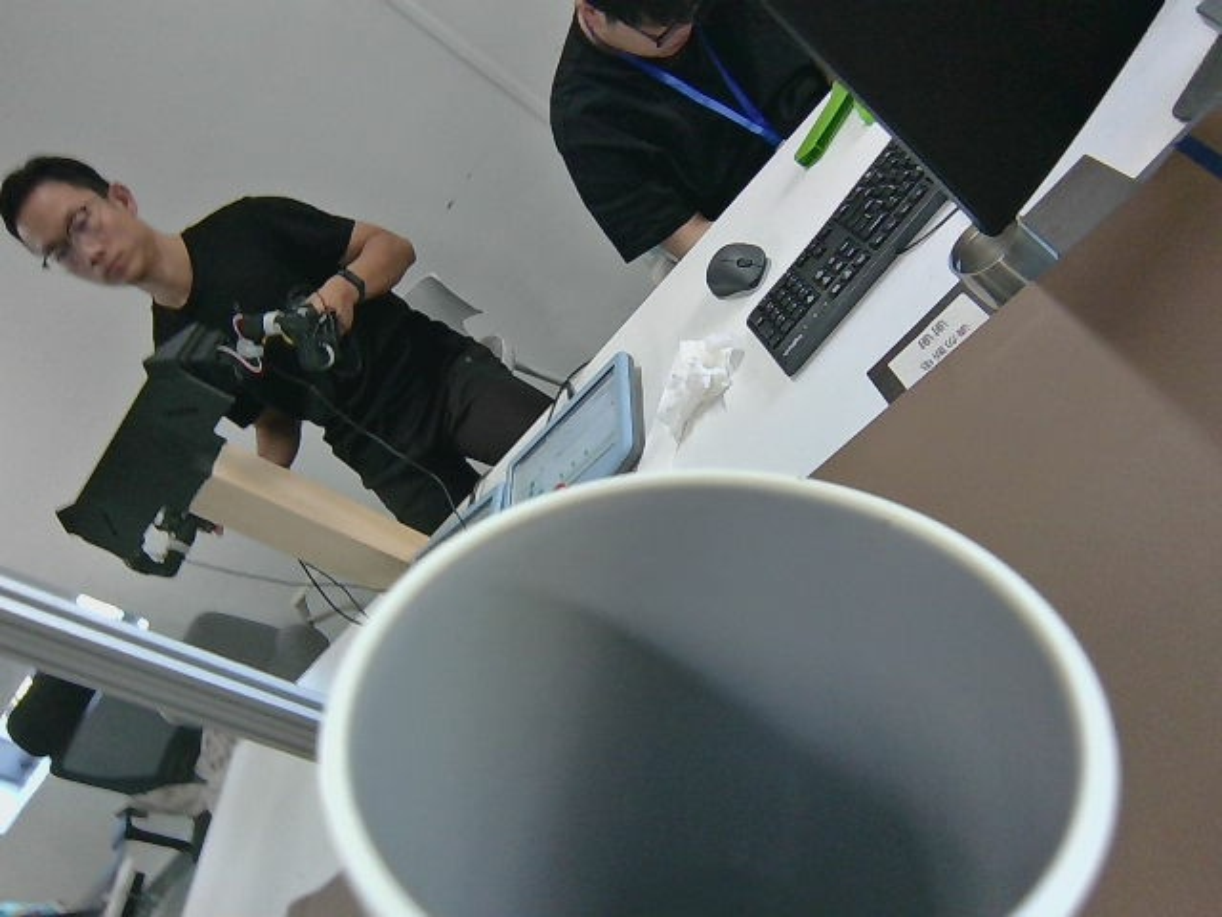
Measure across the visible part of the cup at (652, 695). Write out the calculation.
Actual size ≈ 8.2 cm
Edges: (331, 695), (1104, 695)
Apparent size = 1104 − 331 = 773 px
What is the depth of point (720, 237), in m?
1.25
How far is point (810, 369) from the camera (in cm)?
92.3
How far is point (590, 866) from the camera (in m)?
0.15
